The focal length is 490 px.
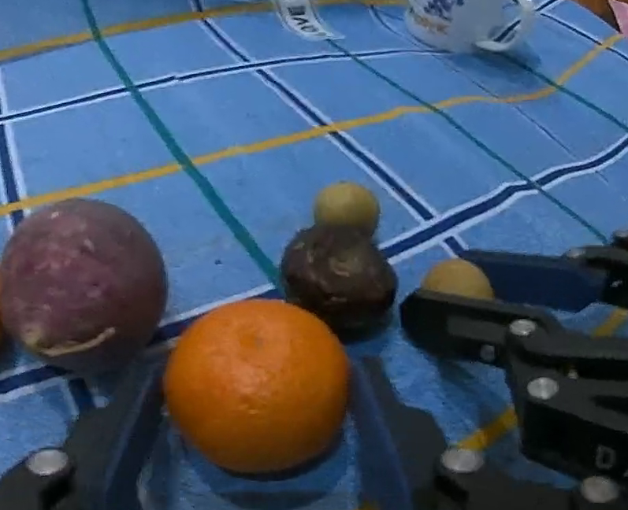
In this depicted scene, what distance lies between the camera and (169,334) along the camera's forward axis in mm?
147

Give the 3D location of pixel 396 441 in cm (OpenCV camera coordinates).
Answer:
(1.7, 3.6, 8.7)

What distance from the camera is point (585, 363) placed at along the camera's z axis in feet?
0.323

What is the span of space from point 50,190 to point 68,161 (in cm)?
2.1

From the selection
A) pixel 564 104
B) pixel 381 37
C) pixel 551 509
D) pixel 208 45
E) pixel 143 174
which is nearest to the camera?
pixel 551 509

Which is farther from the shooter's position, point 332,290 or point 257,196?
point 257,196

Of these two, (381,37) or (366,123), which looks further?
(381,37)

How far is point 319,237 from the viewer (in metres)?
0.156

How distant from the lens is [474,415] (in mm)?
144

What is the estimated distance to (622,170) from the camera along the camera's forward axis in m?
0.277

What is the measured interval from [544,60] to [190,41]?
29.2 centimetres

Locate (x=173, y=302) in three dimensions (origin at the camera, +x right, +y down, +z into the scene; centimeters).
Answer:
(-4.7, 1.6, 15.6)

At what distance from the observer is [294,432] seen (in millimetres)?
104

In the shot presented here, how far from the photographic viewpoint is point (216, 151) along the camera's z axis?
8.43 inches

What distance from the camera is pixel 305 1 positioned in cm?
35.0

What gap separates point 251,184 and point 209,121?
2.08 inches

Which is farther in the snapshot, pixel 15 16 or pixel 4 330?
pixel 15 16

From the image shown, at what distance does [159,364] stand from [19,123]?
17.7 cm

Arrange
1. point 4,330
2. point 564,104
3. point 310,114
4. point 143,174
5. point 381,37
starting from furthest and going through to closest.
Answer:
point 381,37
point 564,104
point 310,114
point 143,174
point 4,330

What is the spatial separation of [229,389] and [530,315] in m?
0.083

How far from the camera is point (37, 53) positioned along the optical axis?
0.843 ft

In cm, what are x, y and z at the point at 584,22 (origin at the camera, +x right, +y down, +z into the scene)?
(26.2, -21.4, 36.4)

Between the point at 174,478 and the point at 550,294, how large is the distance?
5.28 inches
